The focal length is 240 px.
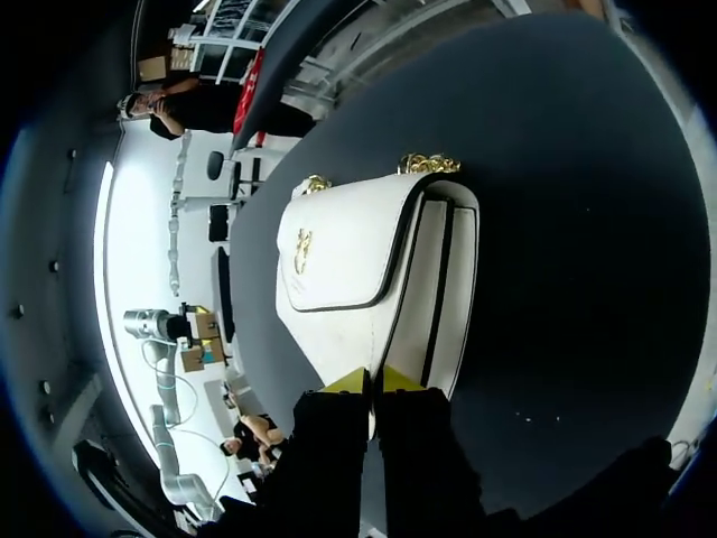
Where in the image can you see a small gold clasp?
(304, 250)

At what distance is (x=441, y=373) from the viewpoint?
13.6 cm

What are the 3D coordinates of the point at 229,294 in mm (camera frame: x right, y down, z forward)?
(-1021, 117, 1478)

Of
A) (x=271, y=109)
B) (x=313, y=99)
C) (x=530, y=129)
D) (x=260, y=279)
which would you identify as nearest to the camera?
(x=530, y=129)

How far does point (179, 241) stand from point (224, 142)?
5.112 ft

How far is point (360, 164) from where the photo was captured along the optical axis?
220 mm

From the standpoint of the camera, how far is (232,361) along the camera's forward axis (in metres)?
2.544

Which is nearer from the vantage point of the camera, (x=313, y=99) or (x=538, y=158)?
(x=538, y=158)

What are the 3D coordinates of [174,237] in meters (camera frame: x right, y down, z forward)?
(-1.881, -0.389, 1.653)

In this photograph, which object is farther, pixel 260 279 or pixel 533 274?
pixel 260 279

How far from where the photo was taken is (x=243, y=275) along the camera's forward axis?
2.174ft

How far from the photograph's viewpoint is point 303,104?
1.796 metres

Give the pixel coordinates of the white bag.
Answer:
[348,263]

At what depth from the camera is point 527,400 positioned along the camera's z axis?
0.111 metres

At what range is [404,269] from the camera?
0.105m

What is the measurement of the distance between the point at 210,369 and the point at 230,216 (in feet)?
7.025

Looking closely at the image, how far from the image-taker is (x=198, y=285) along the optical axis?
2447 millimetres

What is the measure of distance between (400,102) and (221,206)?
199.0 centimetres

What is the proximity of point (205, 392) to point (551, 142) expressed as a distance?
147.14 inches
